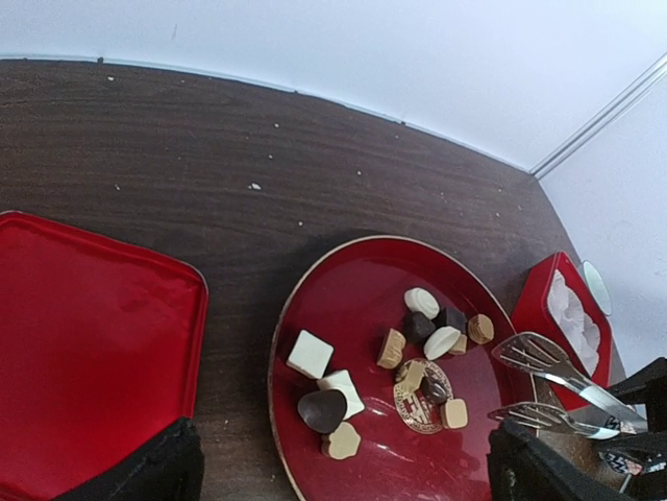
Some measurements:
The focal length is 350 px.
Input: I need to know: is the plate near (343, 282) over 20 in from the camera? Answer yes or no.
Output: No.
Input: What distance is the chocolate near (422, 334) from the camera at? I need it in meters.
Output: Roughly 0.304 m.
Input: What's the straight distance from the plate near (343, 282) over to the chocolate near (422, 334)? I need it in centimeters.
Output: Roughly 8.5 cm.
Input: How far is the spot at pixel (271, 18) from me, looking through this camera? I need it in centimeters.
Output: Roughly 34.9 cm.
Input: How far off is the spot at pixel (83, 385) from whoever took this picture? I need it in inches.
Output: Roughly 6.6 in.
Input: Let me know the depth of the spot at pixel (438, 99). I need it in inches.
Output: Roughly 21.3 in.
